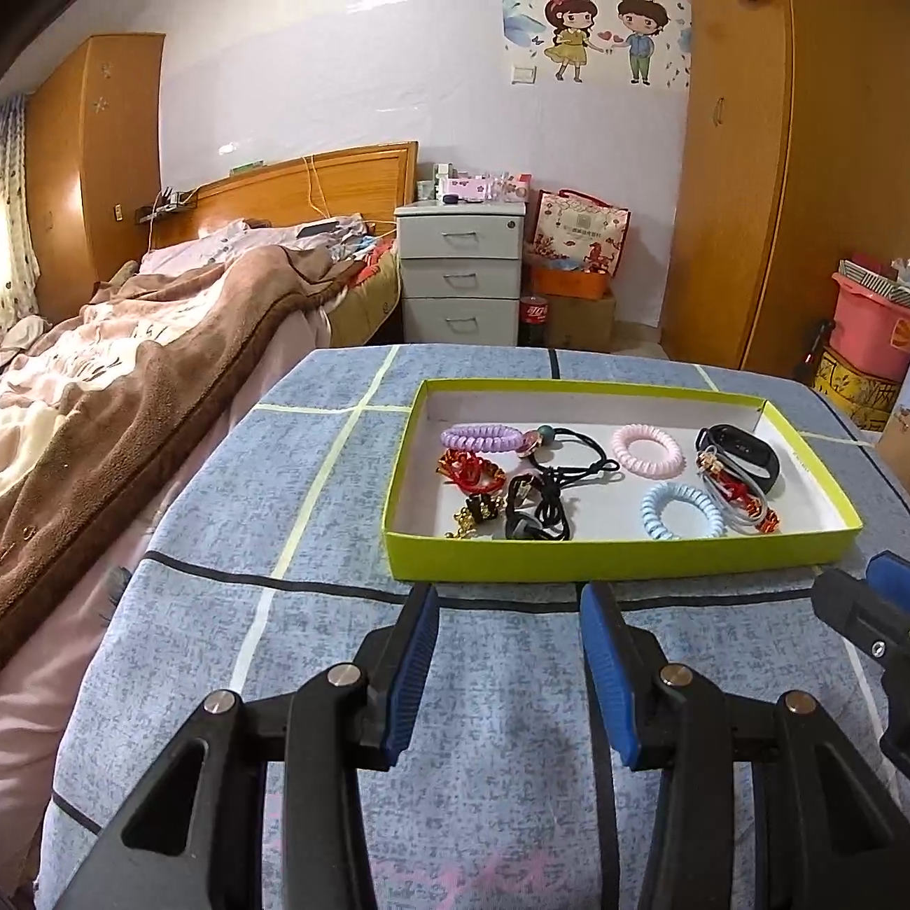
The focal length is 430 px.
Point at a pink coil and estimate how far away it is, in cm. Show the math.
Location: (647, 451)
Endpoints: (611, 439), (685, 464)
Size in the image = sqrt((685 - 611)^2 + (464 - 439)^2) = 78 px
Real size ≈ 5.3 cm
Depth = focal length * real size / size in the image = 430 * 5.3 / 78 = 29.2 cm
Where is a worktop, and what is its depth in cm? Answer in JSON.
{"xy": [234, 631], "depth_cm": 16.8}
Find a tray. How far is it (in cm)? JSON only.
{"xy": [612, 557], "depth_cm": 19.3}
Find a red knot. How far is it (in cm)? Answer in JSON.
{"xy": [469, 470], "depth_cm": 25.5}
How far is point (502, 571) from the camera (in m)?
0.20
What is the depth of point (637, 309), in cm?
170.6
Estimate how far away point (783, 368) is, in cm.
98.3
